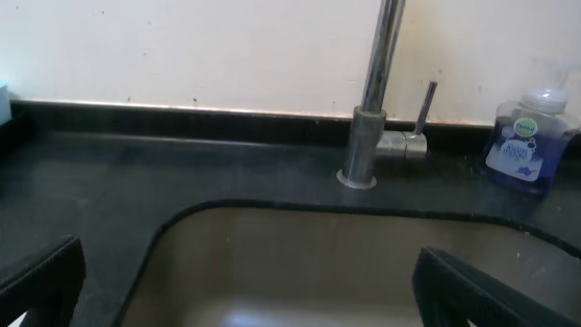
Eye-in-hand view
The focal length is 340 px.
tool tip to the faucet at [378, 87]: 12.2 inches
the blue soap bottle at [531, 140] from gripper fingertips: 16.9 inches
